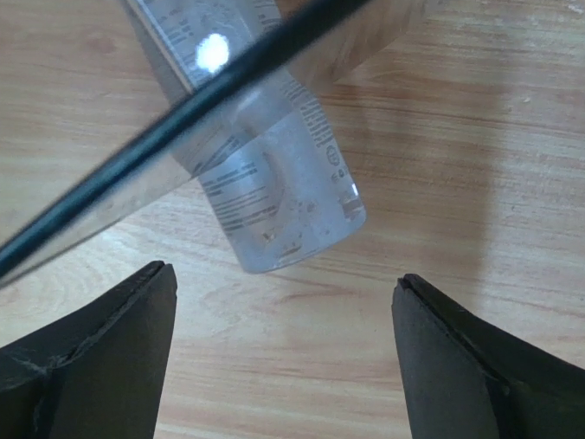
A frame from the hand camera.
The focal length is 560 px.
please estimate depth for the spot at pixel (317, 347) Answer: roughly 0.199 m
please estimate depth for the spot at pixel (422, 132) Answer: roughly 0.174 m
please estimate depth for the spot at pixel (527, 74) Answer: roughly 0.165 m
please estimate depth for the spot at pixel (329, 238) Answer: roughly 0.158 m
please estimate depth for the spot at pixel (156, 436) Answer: roughly 0.221 m
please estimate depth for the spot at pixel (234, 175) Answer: roughly 0.150 m
